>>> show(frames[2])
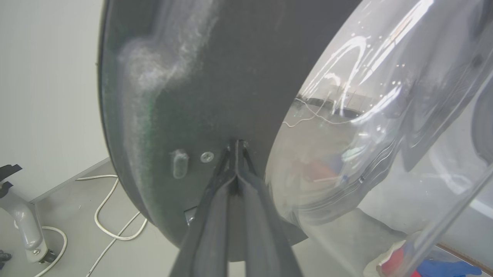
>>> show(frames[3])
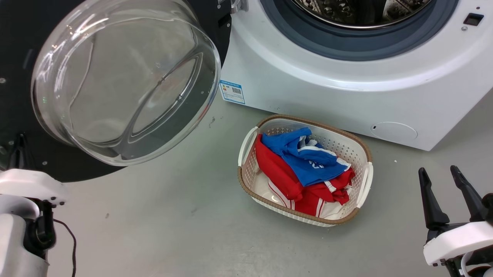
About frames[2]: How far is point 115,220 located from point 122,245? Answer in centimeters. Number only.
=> 10.7
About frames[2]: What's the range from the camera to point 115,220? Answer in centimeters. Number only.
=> 64.2
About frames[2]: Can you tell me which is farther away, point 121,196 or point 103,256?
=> point 121,196
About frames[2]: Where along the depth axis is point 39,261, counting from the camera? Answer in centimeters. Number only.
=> 54.9
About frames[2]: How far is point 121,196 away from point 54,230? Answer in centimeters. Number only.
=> 23.1
